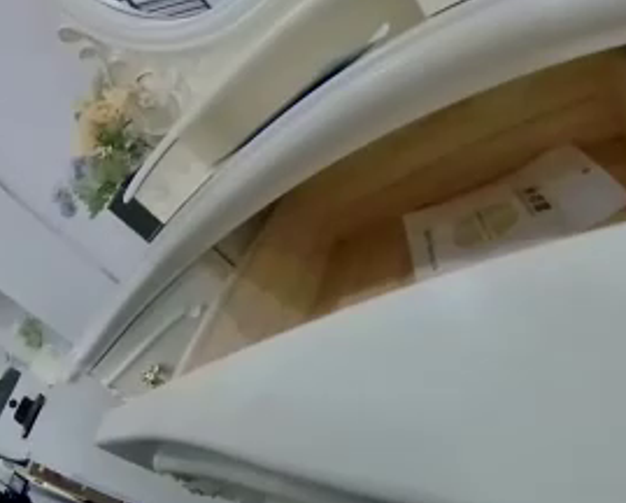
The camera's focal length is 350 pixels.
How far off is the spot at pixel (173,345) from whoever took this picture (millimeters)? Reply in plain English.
It's roughly 410 millimeters from the lens.
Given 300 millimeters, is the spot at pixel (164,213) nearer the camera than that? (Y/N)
N.
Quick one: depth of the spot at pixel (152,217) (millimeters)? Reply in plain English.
Somewhere near 774 millimeters.
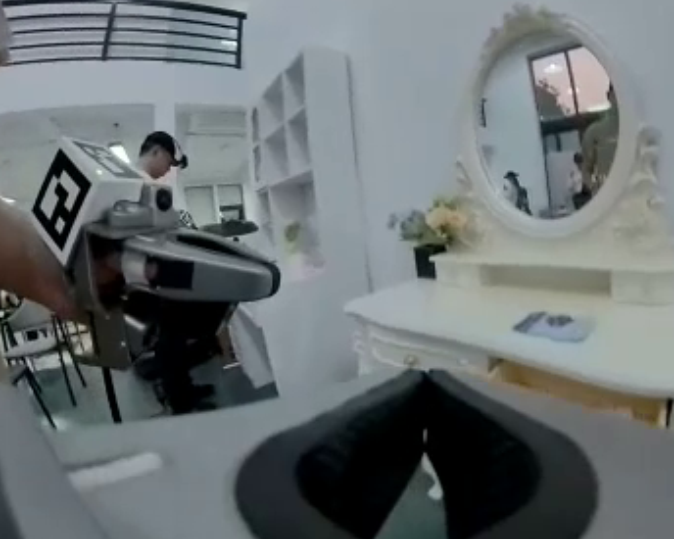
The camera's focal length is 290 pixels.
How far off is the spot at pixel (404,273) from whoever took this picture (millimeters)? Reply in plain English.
It's roughly 1357 millimeters from the lens.
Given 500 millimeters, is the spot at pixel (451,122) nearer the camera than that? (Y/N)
N.
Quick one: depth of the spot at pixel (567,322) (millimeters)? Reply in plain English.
Somewhere near 489 millimeters.
